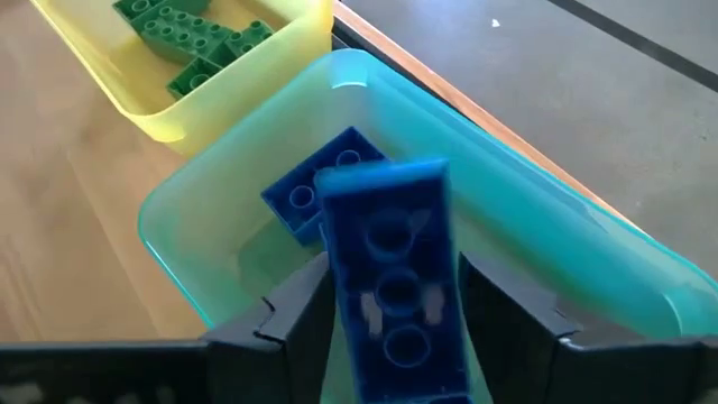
If this image were displayed normally, would the part of the teal bin at 539,241 show up on the left or right half?
[1] left [2] right
[2]

Which side of the image, right or left, is farther from the teal bin at 539,241?
[1] left [2] right
[1]

